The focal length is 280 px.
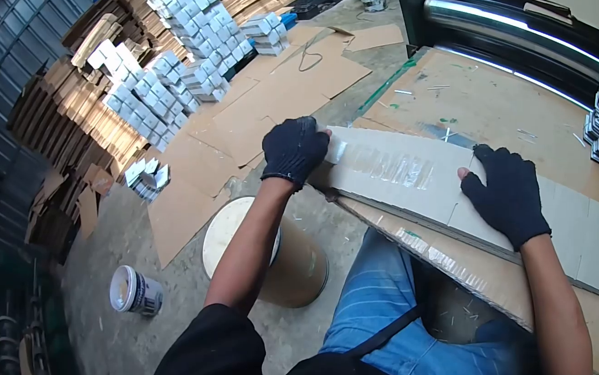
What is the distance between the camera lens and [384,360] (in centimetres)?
43.7

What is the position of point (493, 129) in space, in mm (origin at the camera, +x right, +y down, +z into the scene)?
(360, -122, 431)

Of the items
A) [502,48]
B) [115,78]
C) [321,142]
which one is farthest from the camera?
[115,78]

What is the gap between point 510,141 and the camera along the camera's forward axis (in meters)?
0.402

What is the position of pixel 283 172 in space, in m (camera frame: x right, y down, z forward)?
(-0.023, -0.022, 0.399)

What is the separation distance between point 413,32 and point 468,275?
60.4cm

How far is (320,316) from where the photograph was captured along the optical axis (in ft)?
3.911

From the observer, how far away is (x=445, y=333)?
3.027 ft

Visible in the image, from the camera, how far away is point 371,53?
6.550 feet

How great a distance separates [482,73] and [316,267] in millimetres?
968

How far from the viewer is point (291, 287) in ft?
3.873

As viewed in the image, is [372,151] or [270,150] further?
[372,151]

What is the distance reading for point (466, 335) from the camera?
0.858 metres

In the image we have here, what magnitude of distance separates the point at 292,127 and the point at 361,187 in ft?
0.484

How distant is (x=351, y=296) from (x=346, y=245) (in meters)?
0.732

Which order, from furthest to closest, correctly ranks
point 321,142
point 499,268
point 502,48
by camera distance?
point 502,48 > point 321,142 > point 499,268

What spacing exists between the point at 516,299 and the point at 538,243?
0.103m

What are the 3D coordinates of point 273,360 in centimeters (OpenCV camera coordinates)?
(-15.2, 82.1, 116.8)

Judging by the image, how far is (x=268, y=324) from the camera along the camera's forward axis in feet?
4.178

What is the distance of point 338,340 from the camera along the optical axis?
52.1 centimetres

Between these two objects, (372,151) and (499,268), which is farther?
(372,151)

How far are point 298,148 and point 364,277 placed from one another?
1.181 ft

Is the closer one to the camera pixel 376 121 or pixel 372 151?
pixel 372 151
